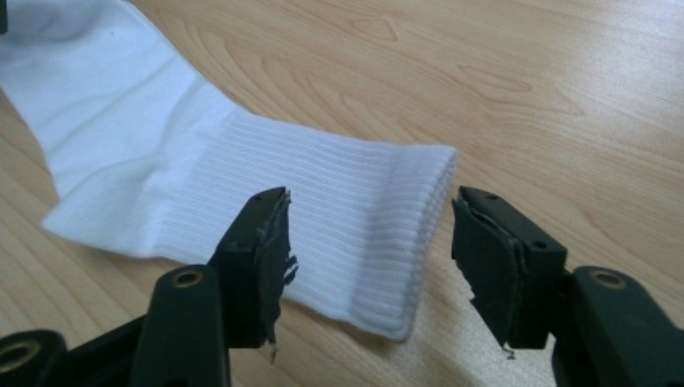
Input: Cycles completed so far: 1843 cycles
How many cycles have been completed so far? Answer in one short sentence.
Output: So far, 1843 cycles have been completed.
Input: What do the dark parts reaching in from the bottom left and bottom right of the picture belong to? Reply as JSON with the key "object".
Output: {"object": "gripper"}
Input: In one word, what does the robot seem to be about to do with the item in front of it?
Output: Grasping
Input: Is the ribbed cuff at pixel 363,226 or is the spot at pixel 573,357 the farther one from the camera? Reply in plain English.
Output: It's the ribbed cuff at pixel 363,226.
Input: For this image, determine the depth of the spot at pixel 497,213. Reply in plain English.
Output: Somewhere near 0.082 m.
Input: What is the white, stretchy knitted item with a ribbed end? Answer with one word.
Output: Sock
